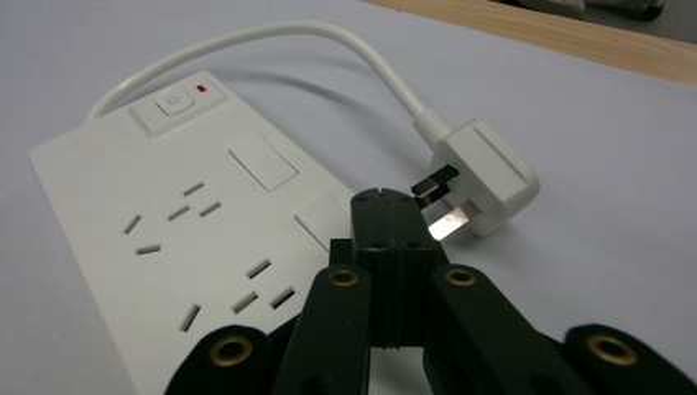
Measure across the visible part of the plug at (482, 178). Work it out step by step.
True size ≈ 3.7 cm
Endpoints: (421, 181), (536, 177)
Size in the image = √((536 − 421)² + (181 − 177)²) = 115 px
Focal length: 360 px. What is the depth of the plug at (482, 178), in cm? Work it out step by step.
Distance from the camera = focal length × true size ÷ size in the image = 360 × 3.7 ÷ 115 = 11.6 cm
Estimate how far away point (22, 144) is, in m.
0.188
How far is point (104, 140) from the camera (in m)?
0.149
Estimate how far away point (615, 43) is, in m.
0.262
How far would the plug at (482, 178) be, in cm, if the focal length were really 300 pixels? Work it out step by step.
Distance from the camera = focal length × true size ÷ size in the image = 300 × 3.7 ÷ 115 = 9.7 cm
